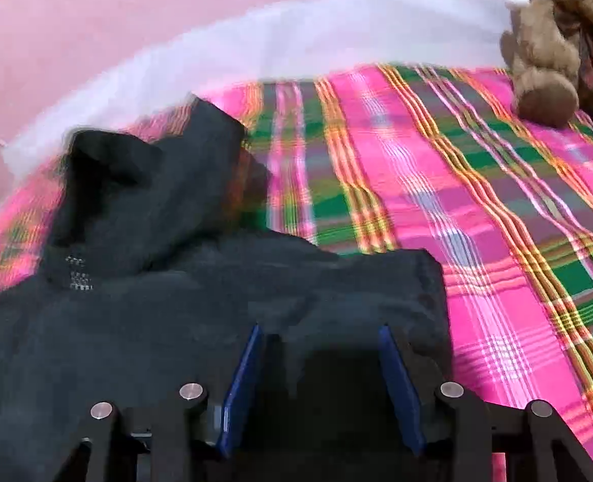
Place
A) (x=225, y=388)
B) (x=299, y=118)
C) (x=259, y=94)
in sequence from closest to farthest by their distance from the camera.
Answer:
1. (x=225, y=388)
2. (x=299, y=118)
3. (x=259, y=94)

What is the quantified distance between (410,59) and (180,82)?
478 mm

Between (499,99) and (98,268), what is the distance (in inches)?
23.19

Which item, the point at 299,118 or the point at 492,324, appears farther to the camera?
the point at 299,118

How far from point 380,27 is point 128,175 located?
51.7 cm

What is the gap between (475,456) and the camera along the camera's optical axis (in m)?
0.044

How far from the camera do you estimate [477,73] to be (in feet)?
1.580

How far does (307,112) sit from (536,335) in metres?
0.427

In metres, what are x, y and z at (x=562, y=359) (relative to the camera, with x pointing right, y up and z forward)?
(0.169, -0.075, 0.135)

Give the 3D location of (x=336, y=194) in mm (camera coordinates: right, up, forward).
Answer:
(38, 45, 300)

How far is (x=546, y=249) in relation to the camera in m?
0.201

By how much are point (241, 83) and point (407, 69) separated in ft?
1.088

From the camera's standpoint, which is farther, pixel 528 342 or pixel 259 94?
pixel 259 94

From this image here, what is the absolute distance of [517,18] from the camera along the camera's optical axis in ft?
1.207

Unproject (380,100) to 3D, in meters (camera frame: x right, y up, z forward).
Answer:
(0.129, 0.222, 0.446)

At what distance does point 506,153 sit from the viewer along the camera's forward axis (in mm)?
306

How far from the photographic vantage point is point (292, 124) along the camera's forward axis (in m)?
0.438

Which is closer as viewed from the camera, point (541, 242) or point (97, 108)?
point (541, 242)

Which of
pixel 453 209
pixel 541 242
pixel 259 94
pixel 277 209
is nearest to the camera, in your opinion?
pixel 541 242

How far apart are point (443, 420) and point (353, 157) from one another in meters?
0.321

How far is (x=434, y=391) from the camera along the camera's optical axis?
0.223 feet

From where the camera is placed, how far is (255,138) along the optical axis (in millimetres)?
425

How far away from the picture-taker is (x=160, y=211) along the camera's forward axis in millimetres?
228
